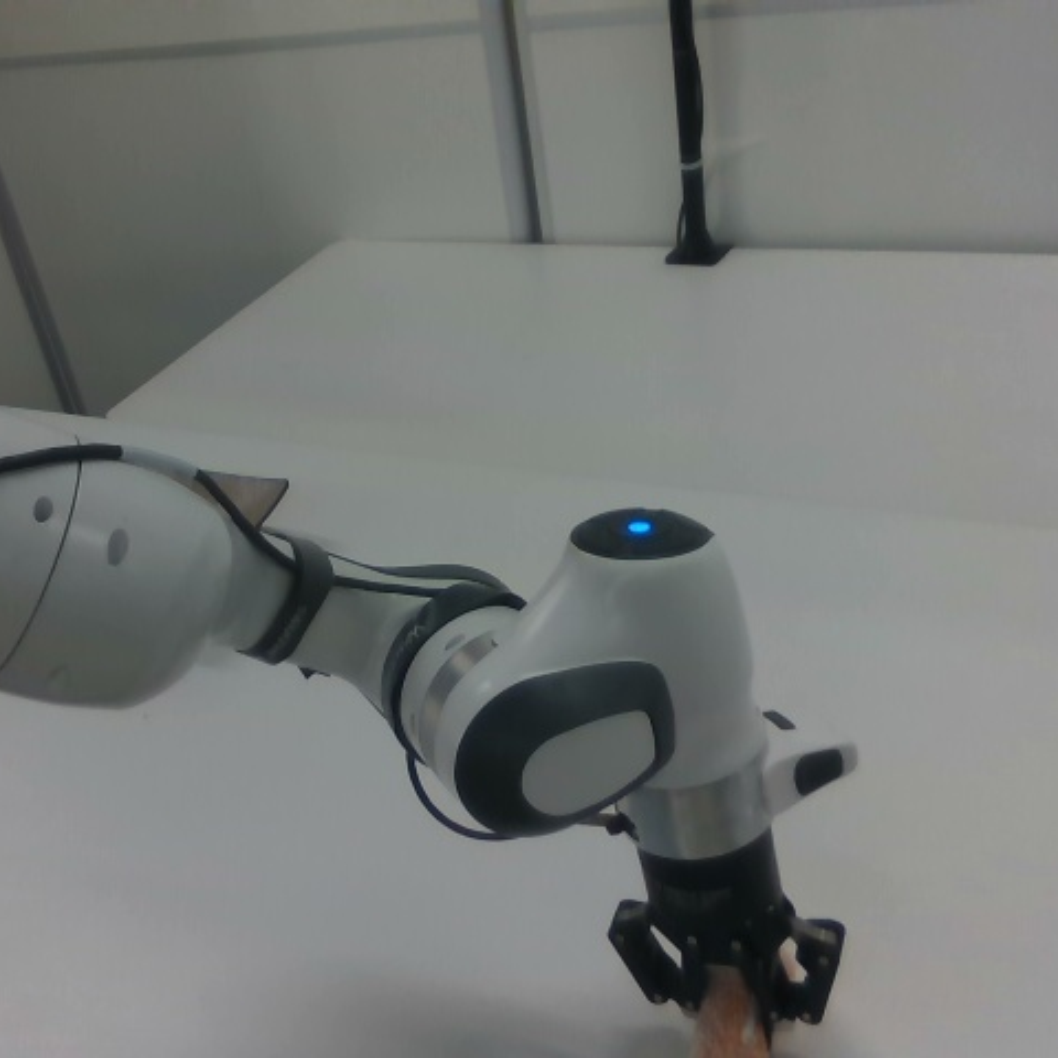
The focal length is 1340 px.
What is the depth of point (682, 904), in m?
0.722
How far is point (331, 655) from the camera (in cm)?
70.3
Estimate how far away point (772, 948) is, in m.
0.745
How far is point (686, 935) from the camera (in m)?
0.758
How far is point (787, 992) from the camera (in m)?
0.771
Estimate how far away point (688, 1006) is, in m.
0.791
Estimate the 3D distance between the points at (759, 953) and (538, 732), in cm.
24.1
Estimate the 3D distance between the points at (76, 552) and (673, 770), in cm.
32.8
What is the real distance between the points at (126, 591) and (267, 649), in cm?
17.4
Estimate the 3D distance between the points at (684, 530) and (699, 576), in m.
0.026
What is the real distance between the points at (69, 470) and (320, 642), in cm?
21.1
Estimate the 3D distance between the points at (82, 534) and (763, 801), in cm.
38.7
